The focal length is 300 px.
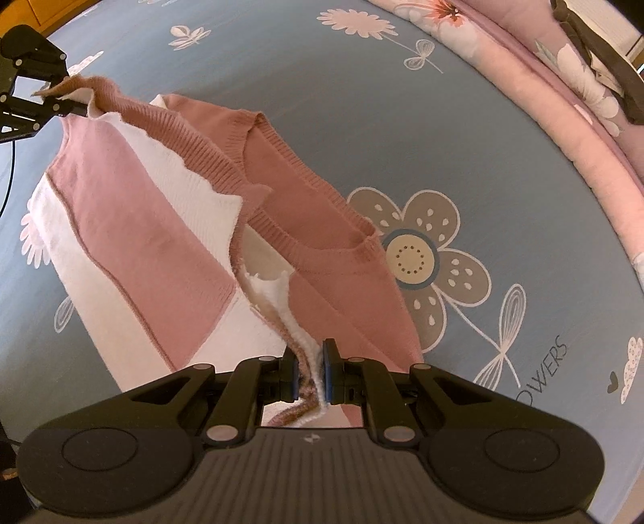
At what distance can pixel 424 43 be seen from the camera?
40.6cm

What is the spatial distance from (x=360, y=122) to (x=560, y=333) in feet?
1.229

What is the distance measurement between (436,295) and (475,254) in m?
0.072

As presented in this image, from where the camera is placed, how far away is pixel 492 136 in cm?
35.2

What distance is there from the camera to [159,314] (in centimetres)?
25.0

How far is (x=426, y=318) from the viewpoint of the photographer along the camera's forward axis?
28.3 cm

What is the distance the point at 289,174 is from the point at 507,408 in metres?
0.293

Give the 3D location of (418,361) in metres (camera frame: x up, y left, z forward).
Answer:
(-0.077, -0.098, 0.261)

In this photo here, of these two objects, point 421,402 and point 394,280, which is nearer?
point 421,402

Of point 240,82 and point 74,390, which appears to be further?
point 240,82

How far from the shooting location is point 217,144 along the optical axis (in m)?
0.304

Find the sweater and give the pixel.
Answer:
(133, 225)

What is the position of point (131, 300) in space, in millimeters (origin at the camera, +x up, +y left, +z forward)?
(-22, 179, 257)

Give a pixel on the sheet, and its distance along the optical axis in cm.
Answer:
(502, 141), 35.2 cm

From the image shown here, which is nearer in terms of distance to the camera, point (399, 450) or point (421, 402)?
point (399, 450)

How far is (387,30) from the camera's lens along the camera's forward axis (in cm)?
41.0

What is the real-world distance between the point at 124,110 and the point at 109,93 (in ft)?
0.111

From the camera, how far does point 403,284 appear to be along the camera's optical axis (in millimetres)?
292

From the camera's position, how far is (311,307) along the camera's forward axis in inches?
10.40
